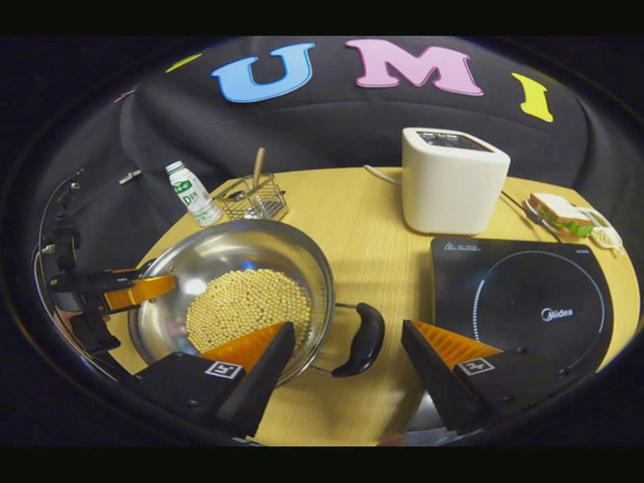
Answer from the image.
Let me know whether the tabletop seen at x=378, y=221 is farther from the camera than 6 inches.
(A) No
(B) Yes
(B) Yes
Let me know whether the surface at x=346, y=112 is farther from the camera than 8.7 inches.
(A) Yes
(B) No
(A) Yes
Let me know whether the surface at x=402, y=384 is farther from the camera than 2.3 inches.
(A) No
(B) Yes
(B) Yes
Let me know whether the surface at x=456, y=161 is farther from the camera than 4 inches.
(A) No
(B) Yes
(B) Yes
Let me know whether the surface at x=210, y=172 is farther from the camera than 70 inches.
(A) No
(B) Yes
(A) No
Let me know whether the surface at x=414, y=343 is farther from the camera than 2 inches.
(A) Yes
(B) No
(A) Yes
